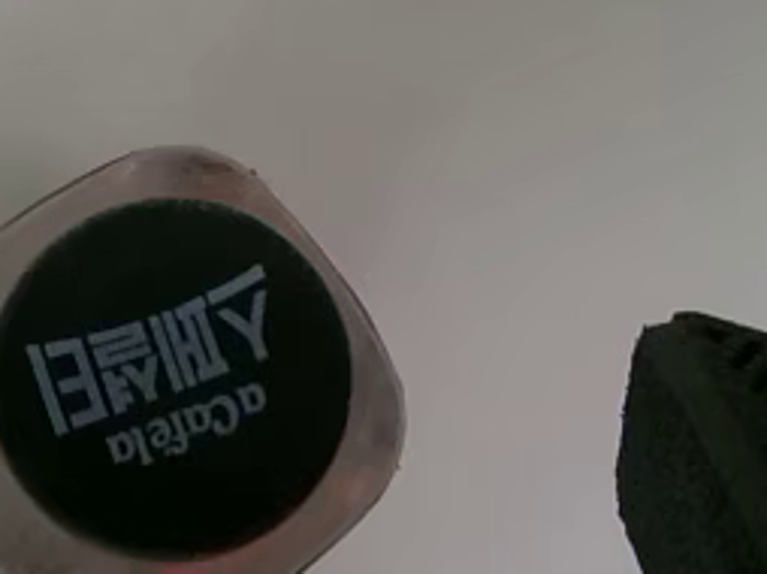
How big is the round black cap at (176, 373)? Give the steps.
True size ≈ 3.6 cm
Opposite edges: (44, 506), (298, 252)
Size in the image = √((298 - 44)² + (506 - 252)²) = 359 px
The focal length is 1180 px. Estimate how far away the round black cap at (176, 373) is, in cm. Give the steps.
Depth = focal length × true size / size in the image = 1180 × 3.6 / 359 = 11.8 cm
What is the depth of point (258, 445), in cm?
12.1
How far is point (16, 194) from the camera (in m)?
0.283
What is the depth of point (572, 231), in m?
0.301
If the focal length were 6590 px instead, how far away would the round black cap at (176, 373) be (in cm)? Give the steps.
Depth = focal length × true size / size in the image = 6590 × 3.6 / 359 = 66.1 cm
